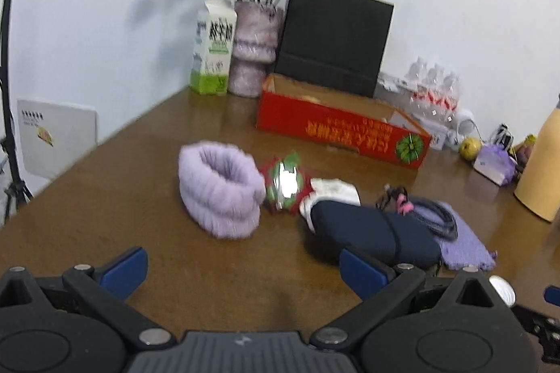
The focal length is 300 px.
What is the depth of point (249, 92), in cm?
74.6
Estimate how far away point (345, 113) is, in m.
0.490
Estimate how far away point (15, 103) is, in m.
0.957
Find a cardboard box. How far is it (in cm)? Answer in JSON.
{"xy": [318, 114], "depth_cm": 49.9}
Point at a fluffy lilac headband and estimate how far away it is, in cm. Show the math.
Pixel: (221, 181)
Edge pixels: (180, 190), (265, 190)
Span in the image = 265 - 180 = 85 px
Physical span ~ 7.6 cm
Distance from the camera = focal length * physical span / span in the image = 300 * 7.6 / 85 = 26.8 cm
